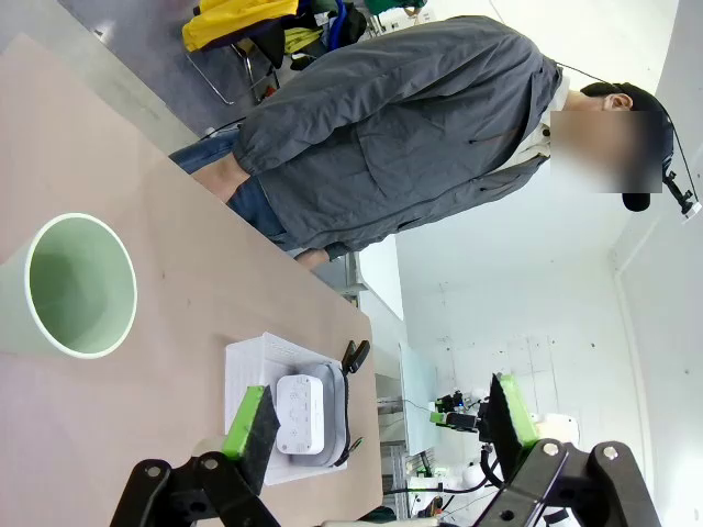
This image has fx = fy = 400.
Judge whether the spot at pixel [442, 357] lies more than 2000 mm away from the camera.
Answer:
Yes
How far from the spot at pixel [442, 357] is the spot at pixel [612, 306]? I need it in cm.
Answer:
163.1 cm
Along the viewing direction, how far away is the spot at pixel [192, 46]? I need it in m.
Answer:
1.694 m
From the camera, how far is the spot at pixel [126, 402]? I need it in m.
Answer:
0.374 m
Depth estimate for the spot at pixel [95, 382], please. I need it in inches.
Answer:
13.4 in
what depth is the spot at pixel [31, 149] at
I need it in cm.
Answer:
29.9 cm
